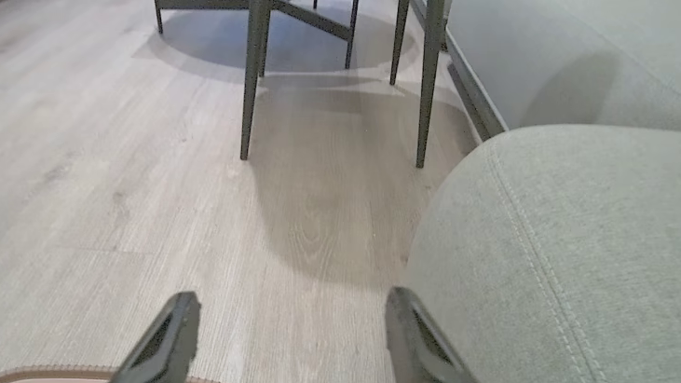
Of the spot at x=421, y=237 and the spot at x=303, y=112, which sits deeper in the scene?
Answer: the spot at x=303, y=112
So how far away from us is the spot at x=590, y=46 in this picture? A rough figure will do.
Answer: 75 cm
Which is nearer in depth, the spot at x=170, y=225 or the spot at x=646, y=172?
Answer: the spot at x=646, y=172
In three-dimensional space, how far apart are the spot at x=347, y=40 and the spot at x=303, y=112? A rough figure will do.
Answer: 46 cm
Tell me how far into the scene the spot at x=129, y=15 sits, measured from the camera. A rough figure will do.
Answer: 179 cm
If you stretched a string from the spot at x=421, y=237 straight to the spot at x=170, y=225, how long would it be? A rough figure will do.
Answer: 50 cm
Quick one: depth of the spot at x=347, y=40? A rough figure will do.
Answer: 153 cm
